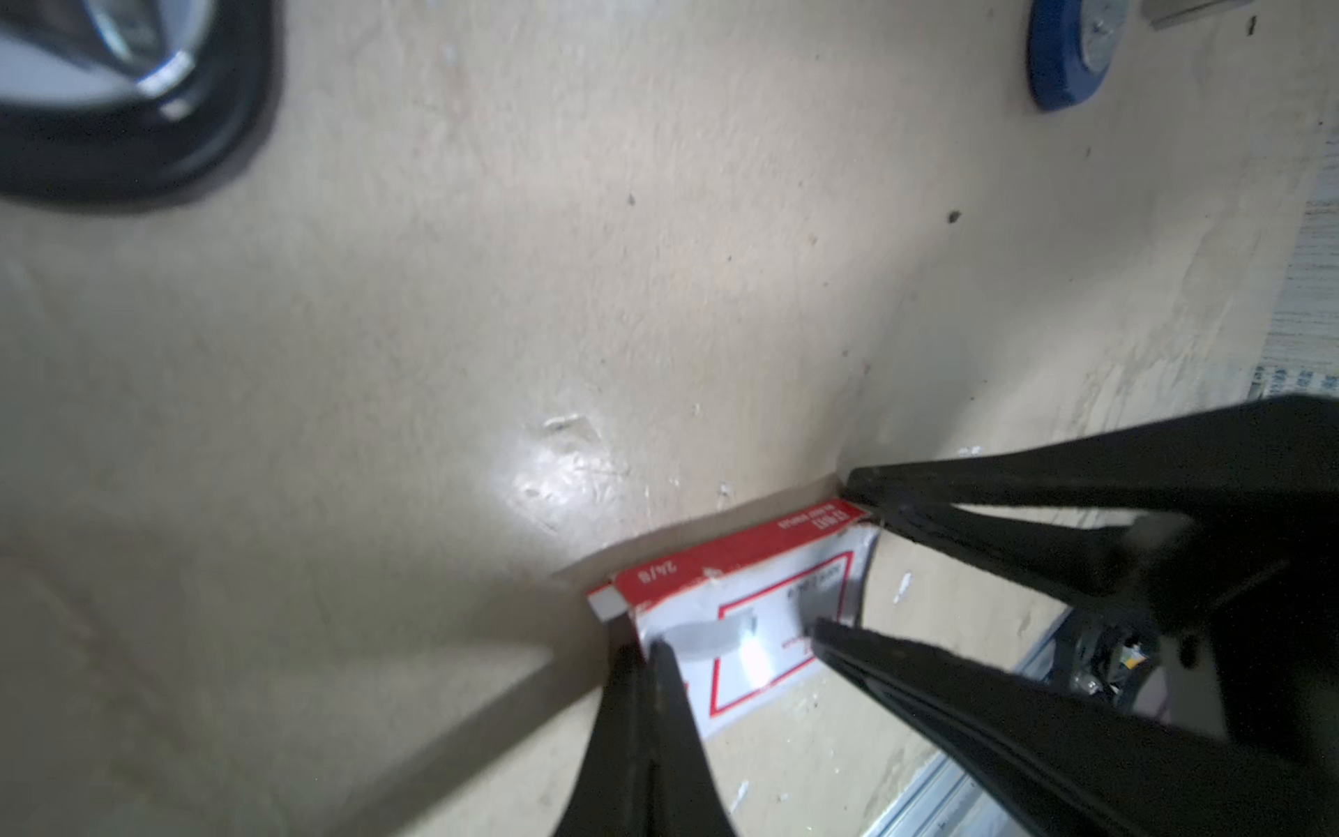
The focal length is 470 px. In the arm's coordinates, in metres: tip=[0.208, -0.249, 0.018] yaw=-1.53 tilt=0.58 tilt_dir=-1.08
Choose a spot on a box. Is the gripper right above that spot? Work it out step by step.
Box: at (732, 600)
Spot straight below the gripper: (620, 650)
Offset right in the image ≈ 0.022 m
Offset up in the image ≈ 0.010 m
Image right, in the arm's axes = (cos(yaw), sin(yaw)) = (cos(-1.53), sin(-1.53)) = (0.041, -0.999)
Image up, in the arm's axes = (-sin(yaw), cos(yaw)) = (0.999, 0.041)
Move = offset right * image right + offset up * image up = 0.022 * (0.041, -0.999) + 0.010 * (0.999, 0.041) = (0.011, -0.022) m
Goal = tip + move = (0.208, -0.249) + (0.011, -0.022) = (0.219, -0.271) m
Length of the move = sqrt(0.011^2 + (-0.022)^2) = 0.025 m
Lined up (within 0.02 m)? 0.025 >= 0.02, so no
